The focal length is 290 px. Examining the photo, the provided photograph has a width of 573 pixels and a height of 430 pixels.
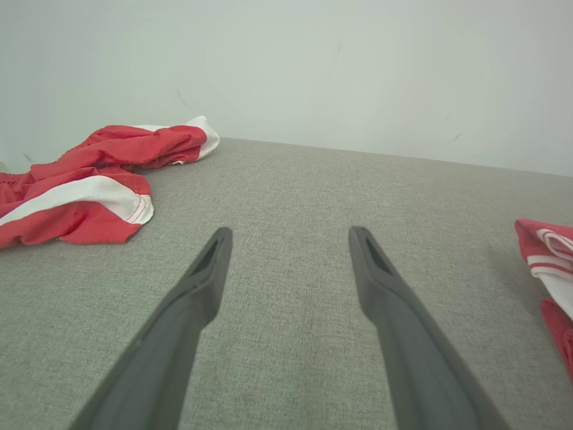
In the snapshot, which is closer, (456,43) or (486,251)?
(486,251)

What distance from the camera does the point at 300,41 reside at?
54.4cm

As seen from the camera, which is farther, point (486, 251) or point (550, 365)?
point (486, 251)

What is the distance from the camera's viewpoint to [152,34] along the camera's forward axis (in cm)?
56.8

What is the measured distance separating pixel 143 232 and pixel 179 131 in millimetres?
169

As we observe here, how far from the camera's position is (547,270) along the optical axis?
195mm

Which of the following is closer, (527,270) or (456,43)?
(527,270)

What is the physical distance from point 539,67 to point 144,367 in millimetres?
733

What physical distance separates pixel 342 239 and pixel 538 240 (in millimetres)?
145

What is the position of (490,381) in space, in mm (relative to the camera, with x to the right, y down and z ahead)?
(127, 103, 170)

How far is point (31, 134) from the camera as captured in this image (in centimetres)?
71.3

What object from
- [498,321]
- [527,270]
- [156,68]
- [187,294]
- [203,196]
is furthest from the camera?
[156,68]

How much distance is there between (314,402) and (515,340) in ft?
0.481

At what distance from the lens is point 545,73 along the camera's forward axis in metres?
0.518

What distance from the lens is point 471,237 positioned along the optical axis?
26.9 centimetres

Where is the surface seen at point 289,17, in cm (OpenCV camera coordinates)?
(0.4, -35.6, 52.7)

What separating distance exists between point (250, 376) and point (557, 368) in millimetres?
199

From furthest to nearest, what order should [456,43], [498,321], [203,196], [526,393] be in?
1. [456,43]
2. [203,196]
3. [498,321]
4. [526,393]

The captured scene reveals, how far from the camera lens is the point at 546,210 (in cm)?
32.2

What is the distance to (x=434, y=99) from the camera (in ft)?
1.853

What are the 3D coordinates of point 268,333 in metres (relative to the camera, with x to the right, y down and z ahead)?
(-0.012, 0.079, 0.190)

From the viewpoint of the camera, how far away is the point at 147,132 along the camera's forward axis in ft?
1.344
